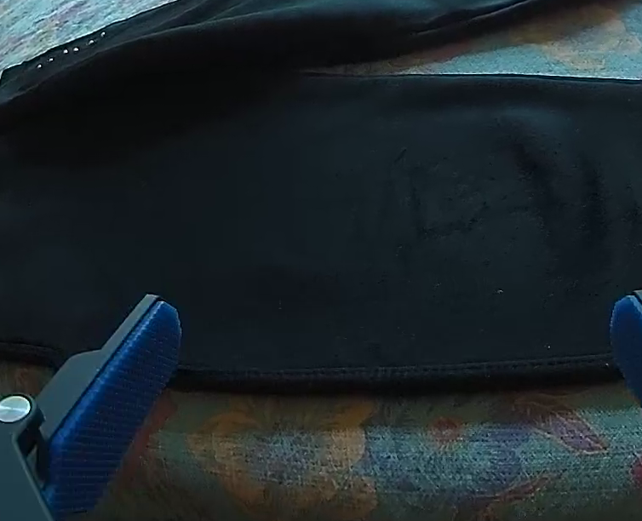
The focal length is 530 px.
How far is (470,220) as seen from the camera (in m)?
0.23

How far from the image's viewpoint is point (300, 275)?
23.7cm

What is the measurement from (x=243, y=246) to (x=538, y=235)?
0.452 feet

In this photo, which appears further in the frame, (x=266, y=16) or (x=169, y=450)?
(x=266, y=16)

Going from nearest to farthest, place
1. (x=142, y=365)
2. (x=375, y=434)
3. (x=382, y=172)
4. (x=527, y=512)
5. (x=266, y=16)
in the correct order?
(x=142, y=365), (x=527, y=512), (x=375, y=434), (x=382, y=172), (x=266, y=16)

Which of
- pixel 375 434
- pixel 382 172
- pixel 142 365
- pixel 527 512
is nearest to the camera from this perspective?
pixel 142 365

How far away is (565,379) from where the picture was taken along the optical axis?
0.572 ft

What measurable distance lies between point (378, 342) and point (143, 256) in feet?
0.45

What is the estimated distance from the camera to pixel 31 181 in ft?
1.13

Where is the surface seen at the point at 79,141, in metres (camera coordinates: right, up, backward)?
(-0.180, 0.078, -0.352)

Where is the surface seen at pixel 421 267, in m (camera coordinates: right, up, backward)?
(0.042, -0.003, -0.221)

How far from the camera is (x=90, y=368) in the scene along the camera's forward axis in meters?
0.09

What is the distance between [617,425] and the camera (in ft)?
0.52

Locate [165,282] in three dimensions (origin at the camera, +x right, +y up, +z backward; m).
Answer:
(-0.078, -0.013, -0.258)

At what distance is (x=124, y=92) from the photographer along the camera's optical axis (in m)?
0.36

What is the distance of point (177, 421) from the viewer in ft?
0.71

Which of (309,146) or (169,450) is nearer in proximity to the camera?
(169,450)

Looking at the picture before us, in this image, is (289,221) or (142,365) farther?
(289,221)

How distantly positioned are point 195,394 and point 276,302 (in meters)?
0.06

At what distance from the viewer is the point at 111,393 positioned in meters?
0.09

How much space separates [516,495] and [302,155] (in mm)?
198

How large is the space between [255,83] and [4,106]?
24.9 cm

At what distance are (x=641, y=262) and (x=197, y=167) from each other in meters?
0.24
